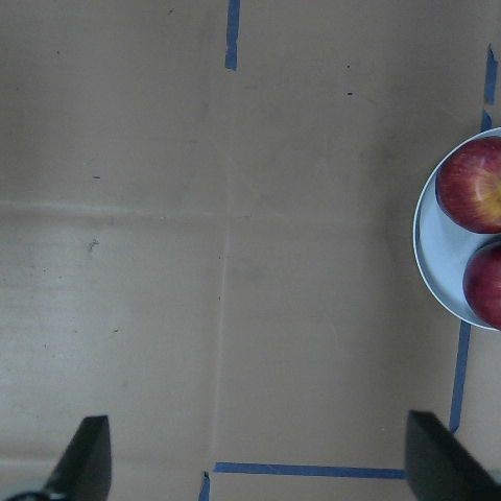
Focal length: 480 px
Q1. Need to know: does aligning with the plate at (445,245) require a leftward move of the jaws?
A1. Nope.

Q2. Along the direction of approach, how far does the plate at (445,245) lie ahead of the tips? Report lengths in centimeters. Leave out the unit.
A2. 28.2

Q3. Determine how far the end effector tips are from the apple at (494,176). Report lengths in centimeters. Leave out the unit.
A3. 30.8

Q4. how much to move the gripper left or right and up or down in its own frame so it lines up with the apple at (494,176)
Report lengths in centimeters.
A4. right 19.5, up 9.3

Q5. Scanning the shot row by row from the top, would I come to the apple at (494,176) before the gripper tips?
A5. Yep.

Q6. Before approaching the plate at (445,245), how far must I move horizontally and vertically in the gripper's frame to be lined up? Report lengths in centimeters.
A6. right 18.8, up 3.5

